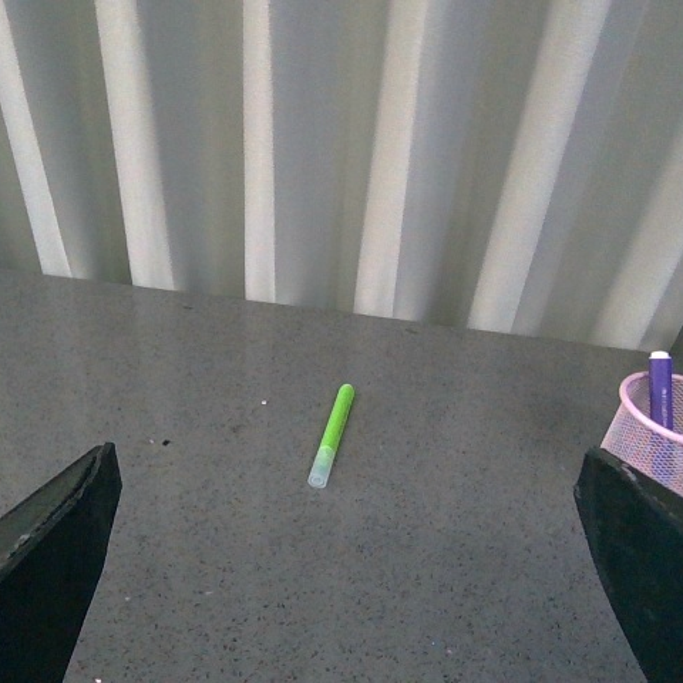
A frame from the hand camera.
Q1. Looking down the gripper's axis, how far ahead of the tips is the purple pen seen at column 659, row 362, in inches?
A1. 11.7 inches

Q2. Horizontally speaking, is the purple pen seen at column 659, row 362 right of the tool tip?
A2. Yes

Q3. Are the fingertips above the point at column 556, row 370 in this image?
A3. No

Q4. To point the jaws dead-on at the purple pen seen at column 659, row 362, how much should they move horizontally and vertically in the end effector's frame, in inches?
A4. Right: 11.0 inches / down: 6.3 inches

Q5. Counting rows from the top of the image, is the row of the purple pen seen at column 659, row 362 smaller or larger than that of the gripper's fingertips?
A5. Smaller

